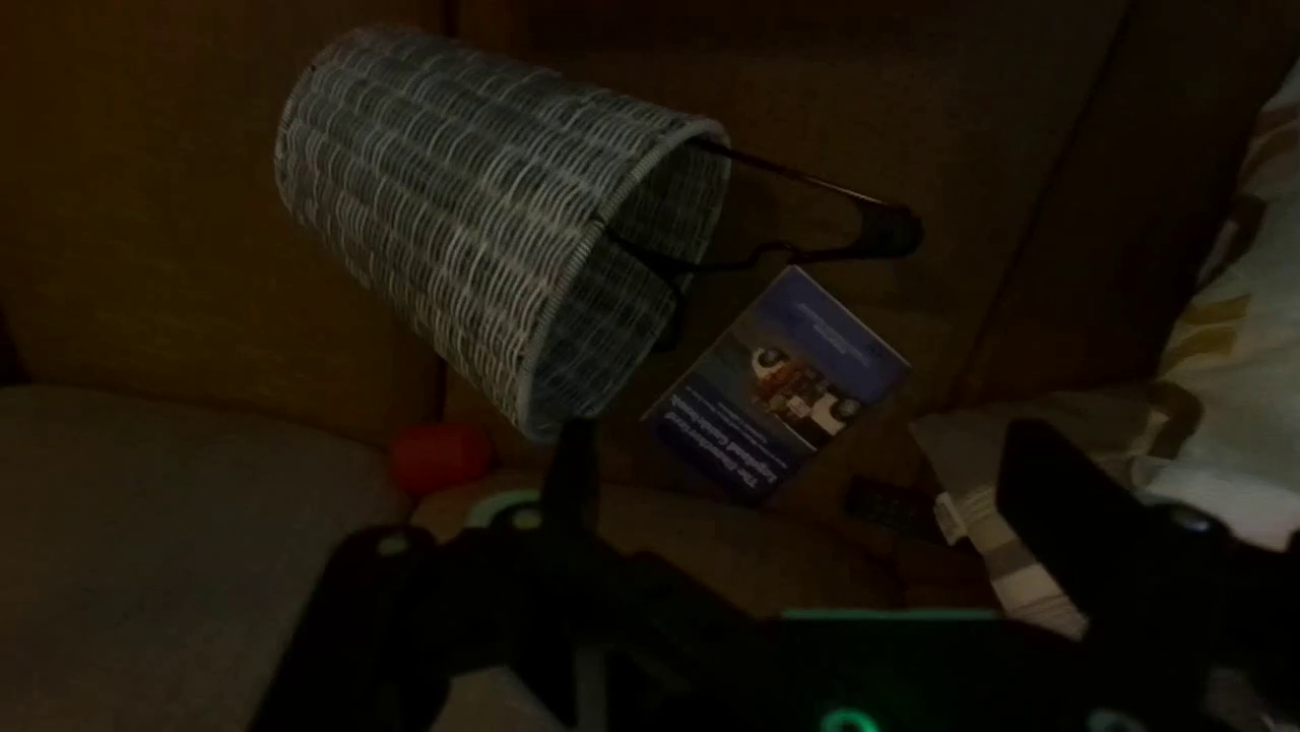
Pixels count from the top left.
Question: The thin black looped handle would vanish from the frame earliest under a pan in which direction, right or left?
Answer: left

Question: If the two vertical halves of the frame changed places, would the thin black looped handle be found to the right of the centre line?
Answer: no

